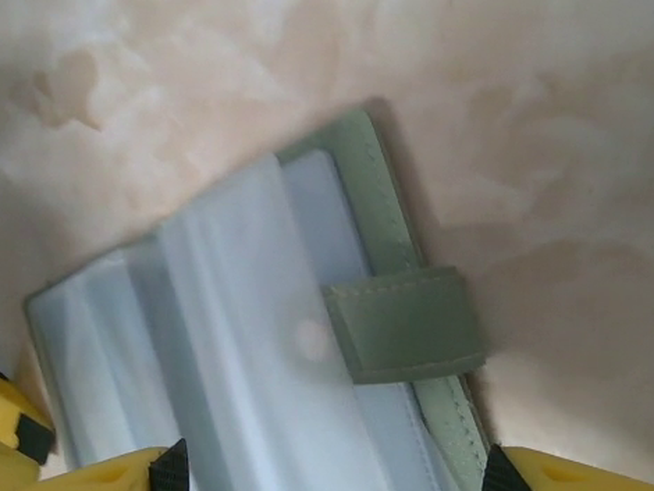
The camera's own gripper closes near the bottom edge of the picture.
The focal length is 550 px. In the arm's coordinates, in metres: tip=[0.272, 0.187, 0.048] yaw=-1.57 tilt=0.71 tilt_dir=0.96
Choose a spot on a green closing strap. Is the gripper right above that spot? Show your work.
Green closing strap: at (404, 324)
Where the gripper would land: (428, 414)
Gap right in the image ~ 0.002 m
Gap up in the image ~ 0.023 m
Image right, in the arm's axes = (cos(yaw), sin(yaw)) = (cos(-1.57), sin(-1.57)) = (0.001, -1.000)
Image up, in the arm's axes = (-sin(yaw), cos(yaw)) = (1.000, 0.001)
Move = gap right * image right + gap up * image up = 0.002 * (0.001, -1.000) + 0.023 * (1.000, 0.001) = (0.023, -0.002) m
New position = tip + move = (0.272, 0.187) + (0.023, -0.002) = (0.295, 0.185) m
Length of the move = sqrt(0.023**2 + (-0.002)**2) = 0.023 m
Lined up (within 0.02 m)? 0.023 >= 0.02, so no
